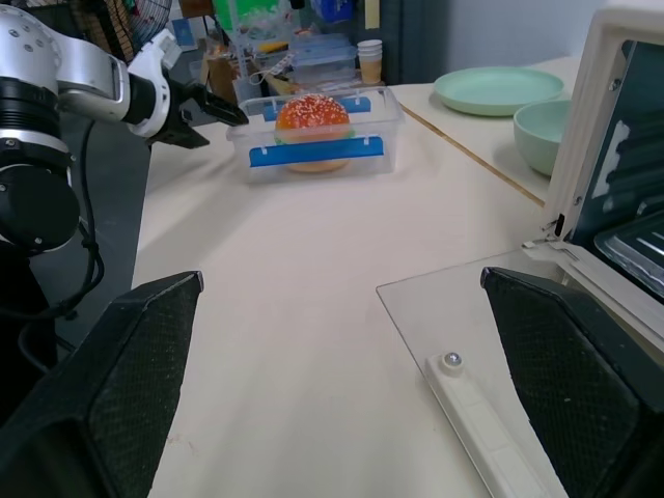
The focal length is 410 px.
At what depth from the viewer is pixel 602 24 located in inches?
8.58

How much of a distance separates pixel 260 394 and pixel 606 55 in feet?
0.92

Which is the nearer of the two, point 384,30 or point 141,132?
point 141,132

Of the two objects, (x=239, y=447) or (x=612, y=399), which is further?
(x=239, y=447)

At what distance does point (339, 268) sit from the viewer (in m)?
0.34

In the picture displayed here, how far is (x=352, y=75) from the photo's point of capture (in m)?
1.04

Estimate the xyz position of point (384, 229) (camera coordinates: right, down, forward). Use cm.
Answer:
(5.5, -1.7, 38.2)

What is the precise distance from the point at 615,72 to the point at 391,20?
2.727ft

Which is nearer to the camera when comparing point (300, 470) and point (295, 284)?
point (300, 470)

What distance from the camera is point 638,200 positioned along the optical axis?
285 mm

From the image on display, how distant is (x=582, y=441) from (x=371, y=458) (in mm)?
170

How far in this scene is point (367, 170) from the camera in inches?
18.71

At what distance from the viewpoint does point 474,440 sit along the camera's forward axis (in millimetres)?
204

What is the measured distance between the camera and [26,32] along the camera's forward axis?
0.31m

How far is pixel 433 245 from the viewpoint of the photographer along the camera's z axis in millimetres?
354

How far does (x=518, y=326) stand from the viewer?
87mm

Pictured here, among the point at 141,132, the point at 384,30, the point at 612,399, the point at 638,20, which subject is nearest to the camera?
the point at 612,399

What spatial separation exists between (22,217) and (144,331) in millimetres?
268

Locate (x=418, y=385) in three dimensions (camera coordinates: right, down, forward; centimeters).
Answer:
(5.7, 8.3, 24.7)

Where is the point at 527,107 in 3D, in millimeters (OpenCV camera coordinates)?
(224, -156, 448)

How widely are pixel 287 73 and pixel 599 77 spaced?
3.102ft

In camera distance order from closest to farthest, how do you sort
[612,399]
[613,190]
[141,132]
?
[612,399] < [613,190] < [141,132]
